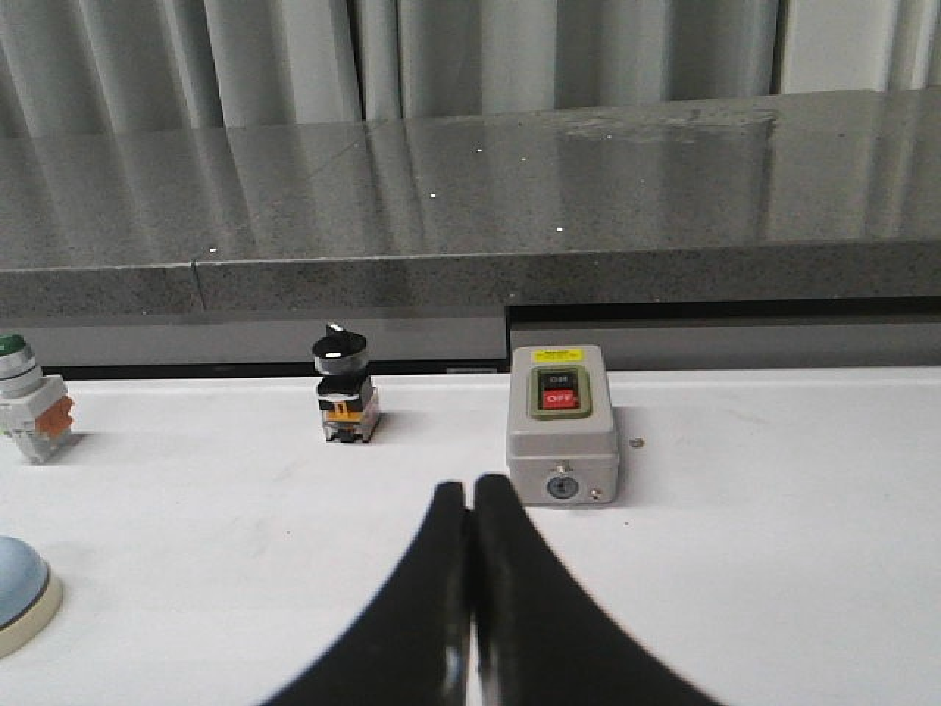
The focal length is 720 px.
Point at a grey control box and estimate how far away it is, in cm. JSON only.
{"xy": [563, 462], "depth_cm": 38.1}
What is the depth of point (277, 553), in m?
0.38
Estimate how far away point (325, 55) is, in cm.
105.8
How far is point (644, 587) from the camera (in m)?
0.34
